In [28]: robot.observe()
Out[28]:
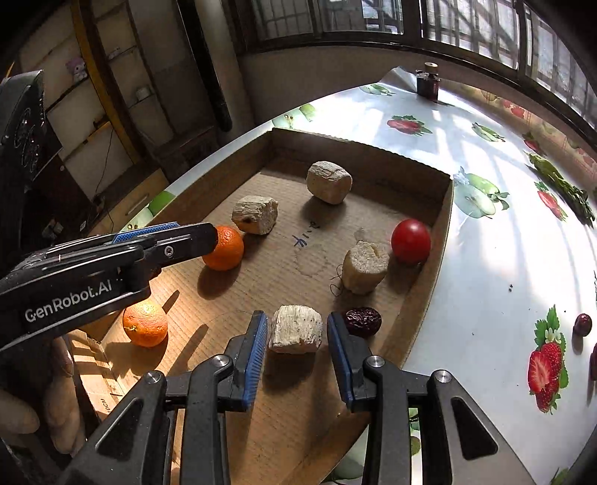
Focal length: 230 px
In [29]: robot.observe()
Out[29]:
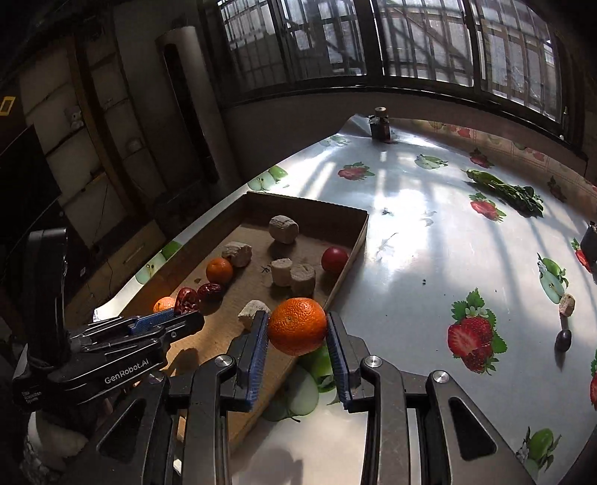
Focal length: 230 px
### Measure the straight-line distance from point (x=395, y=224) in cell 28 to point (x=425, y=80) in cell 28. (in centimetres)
47.5 cm

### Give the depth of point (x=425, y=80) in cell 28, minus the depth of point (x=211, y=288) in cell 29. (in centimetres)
10.7 cm

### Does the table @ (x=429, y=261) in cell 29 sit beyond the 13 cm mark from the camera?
Yes

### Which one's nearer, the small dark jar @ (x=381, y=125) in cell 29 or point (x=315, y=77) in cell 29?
The small dark jar @ (x=381, y=125) in cell 29

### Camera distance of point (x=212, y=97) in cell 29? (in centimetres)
143.1 cm

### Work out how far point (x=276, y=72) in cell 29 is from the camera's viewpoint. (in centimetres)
134.6 cm

